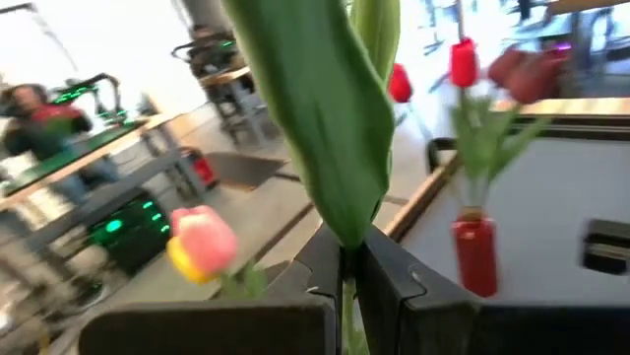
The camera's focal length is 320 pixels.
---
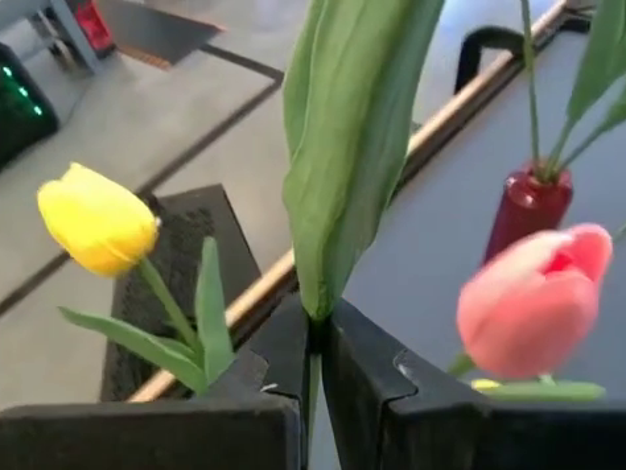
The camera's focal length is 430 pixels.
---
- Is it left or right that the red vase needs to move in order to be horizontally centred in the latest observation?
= left
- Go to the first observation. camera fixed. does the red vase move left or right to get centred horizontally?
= left
